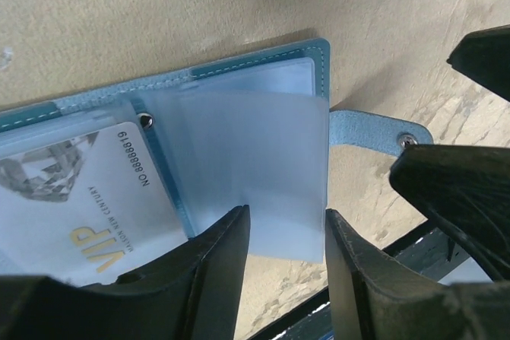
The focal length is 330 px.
### How far left or right of the fingertips is the silvery-grey card marked VIP at pixel column 53, row 204?
[1] 0.08 meters left [2] 0.08 meters right
[1] 0.08 meters left

